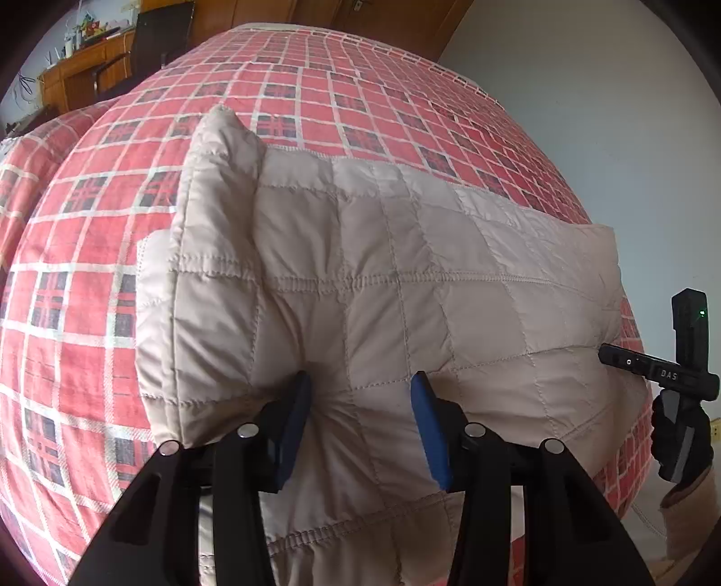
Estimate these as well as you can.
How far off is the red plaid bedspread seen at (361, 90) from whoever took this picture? About 31.9 cm.
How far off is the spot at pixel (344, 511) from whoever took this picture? About 8.8 cm.
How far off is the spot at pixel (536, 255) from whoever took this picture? About 20.3 cm.
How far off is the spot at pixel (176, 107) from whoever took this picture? About 20.6 cm.
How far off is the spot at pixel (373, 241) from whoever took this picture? About 14.8 cm.
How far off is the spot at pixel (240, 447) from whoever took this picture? About 6.3 cm.
